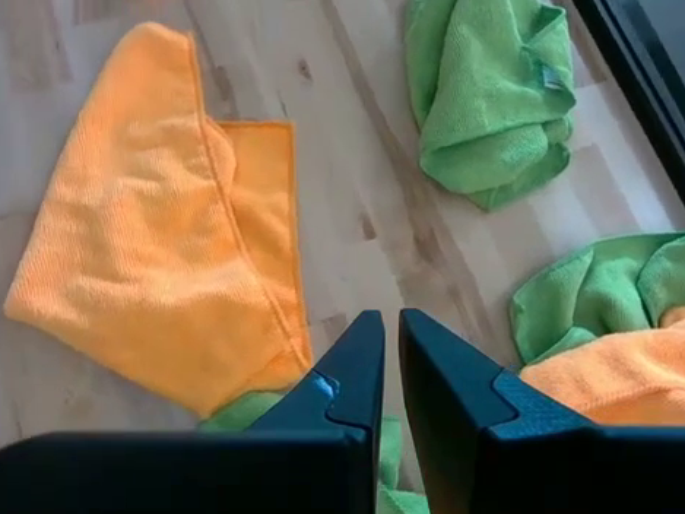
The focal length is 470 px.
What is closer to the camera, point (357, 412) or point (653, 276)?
point (357, 412)

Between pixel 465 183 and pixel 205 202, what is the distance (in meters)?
0.190

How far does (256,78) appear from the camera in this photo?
382 mm

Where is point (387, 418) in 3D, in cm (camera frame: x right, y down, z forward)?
(3.0, 10.8, 31.6)

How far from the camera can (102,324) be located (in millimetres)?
298

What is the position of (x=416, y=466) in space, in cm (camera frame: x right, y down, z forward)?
(5.1, 14.3, 32.3)

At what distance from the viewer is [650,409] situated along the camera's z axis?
27.7 centimetres

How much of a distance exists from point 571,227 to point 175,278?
0.309 m

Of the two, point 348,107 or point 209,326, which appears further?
point 348,107

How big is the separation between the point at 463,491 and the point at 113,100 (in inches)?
14.71

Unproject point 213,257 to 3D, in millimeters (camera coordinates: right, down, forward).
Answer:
(-87, 0, 323)

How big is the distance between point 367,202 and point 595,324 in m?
0.196

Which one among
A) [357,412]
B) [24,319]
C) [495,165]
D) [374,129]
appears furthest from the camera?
[374,129]

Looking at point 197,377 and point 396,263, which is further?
point 396,263

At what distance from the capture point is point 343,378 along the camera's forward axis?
0.234 feet

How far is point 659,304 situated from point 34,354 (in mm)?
453

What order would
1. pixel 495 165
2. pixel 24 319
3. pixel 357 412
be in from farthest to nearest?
pixel 495 165
pixel 24 319
pixel 357 412

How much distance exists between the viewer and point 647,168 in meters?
0.409

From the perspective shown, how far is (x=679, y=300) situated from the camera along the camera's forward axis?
363 millimetres

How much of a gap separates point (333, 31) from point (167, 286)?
0.256m

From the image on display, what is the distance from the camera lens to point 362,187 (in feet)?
1.214

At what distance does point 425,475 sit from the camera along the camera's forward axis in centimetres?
8.5

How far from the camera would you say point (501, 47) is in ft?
1.205
